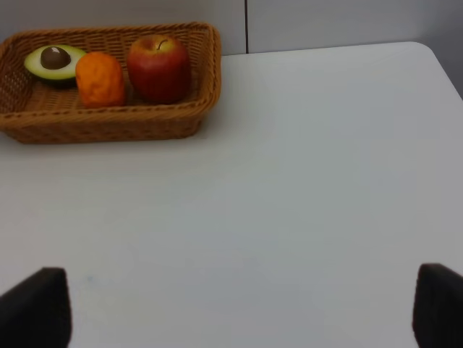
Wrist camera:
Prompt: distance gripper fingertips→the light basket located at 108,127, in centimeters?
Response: Around 43.5 centimeters, I'd say.

